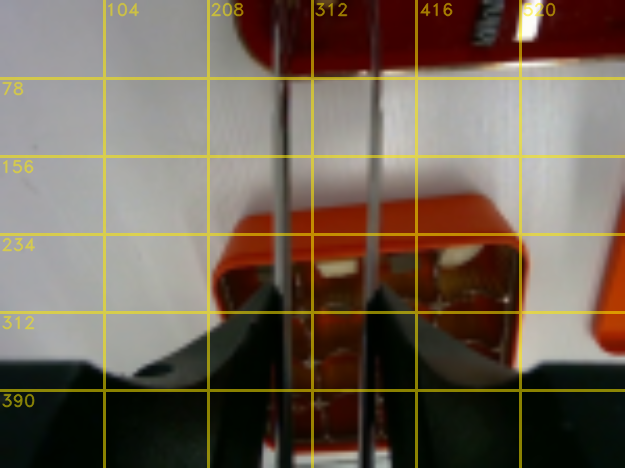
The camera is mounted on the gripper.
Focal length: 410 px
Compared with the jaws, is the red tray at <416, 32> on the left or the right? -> right
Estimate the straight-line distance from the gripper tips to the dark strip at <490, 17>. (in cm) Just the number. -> 16.8
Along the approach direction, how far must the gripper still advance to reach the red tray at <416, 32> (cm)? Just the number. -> 14.5
